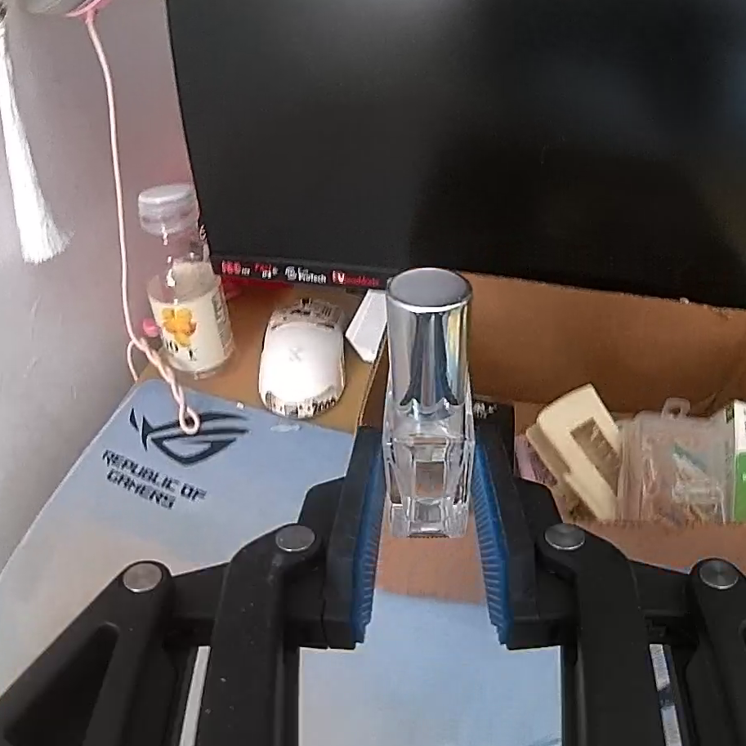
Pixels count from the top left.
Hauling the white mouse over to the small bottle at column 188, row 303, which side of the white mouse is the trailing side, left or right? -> right
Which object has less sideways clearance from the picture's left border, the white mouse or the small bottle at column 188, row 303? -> the small bottle
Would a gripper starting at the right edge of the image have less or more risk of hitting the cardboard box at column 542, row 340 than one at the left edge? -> more
